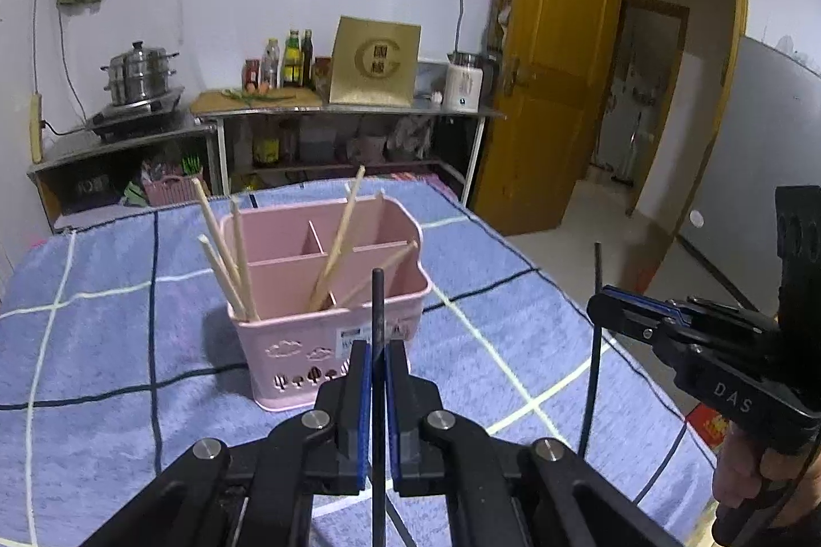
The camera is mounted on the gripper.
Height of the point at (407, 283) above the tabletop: 8.8 centimetres
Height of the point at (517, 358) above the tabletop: 0.0 centimetres
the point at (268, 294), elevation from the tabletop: 9.1 centimetres
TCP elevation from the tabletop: 16.8 centimetres
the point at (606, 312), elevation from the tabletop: 17.2 centimetres
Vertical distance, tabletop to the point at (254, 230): 11.8 centimetres
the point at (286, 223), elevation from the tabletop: 11.9 centimetres
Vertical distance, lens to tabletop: 27.4 centimetres
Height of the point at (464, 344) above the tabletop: 0.0 centimetres
